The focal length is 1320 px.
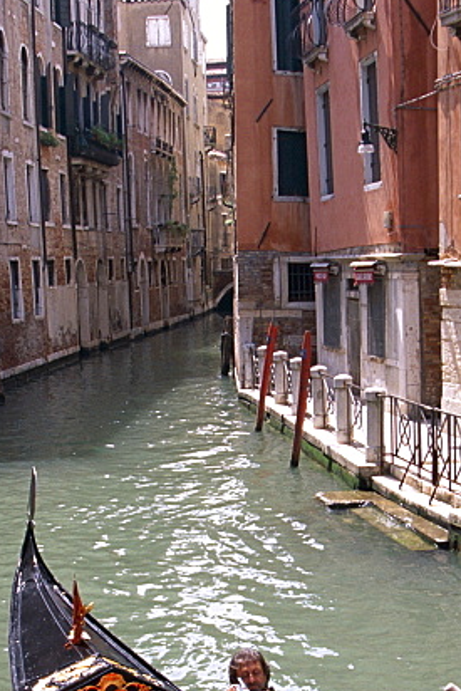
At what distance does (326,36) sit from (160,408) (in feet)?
21.4

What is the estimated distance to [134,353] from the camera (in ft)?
114

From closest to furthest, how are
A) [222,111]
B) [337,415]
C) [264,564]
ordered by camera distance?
1. [264,564]
2. [337,415]
3. [222,111]

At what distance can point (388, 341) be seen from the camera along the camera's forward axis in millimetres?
17744

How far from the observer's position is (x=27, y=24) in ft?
95.6

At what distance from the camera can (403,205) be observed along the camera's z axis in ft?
55.7

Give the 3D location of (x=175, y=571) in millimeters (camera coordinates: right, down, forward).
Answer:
(-452, 1842, 10708)

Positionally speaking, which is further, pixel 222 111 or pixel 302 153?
pixel 222 111

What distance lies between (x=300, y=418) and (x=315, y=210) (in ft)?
23.9

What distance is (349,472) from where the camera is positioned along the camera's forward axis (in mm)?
13947

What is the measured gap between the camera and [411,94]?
16.9 metres

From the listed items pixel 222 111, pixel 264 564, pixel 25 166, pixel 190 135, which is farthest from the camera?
pixel 222 111

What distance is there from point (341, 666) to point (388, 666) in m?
0.29

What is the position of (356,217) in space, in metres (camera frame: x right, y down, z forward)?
(1.81, -1.83, 19.00)

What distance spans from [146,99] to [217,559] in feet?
113

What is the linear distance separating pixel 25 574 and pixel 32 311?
20.0 m

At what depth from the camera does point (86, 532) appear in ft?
40.5

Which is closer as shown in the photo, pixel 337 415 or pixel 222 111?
pixel 337 415

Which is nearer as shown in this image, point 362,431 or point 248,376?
point 362,431

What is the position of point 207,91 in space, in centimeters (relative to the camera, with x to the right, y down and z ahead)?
(-115, -1283, 6824)

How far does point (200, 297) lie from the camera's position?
5788 centimetres

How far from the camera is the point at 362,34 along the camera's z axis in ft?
59.8

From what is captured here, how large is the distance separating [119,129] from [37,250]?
36.6 feet
